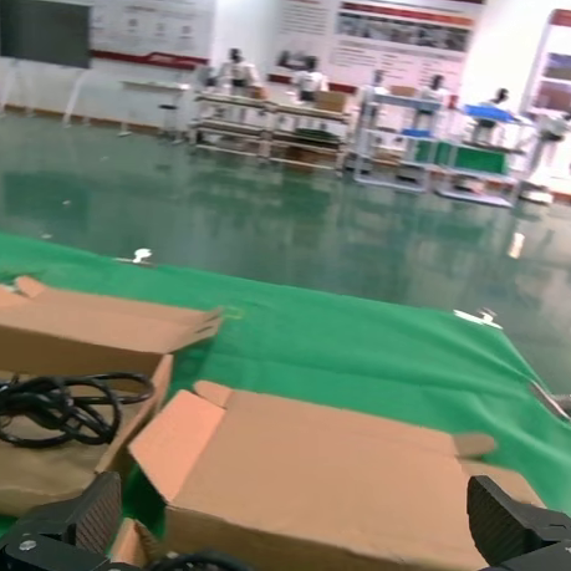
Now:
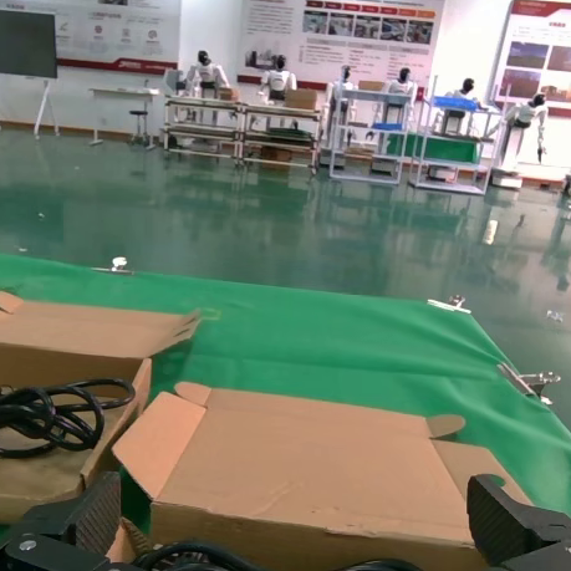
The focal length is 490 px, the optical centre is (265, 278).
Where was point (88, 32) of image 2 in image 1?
[123, 25]
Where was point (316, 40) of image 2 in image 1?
[349, 42]
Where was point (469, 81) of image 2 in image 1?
[503, 91]
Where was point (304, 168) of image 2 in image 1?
[329, 171]
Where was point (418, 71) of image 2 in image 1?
[451, 78]
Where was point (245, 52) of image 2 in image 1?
[277, 52]
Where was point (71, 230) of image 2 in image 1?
[95, 220]
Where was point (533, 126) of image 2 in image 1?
[566, 140]
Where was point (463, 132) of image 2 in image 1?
[493, 142]
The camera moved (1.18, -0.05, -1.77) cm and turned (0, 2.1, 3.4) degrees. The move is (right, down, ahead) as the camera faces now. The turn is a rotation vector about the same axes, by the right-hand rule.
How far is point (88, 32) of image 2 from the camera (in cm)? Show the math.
Match in image 1: (123, 25)
Lens distortion: small
Corrected for the turn = (123, 25) rotated by (0, -2.1, -3.4) degrees = (88, 31)
Disparity in y = 31 - 32 = -1 px, too small to triangulate
Depth: about 608.9 cm
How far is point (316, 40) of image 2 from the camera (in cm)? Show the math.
Match in image 1: (349, 42)
Lens distortion: small
Corrected for the turn = (349, 42) rotated by (0, -2.1, -3.4) degrees = (317, 39)
Disparity in x = 317 - 316 = 1 px, too small to triangulate
Depth: about 611.8 cm
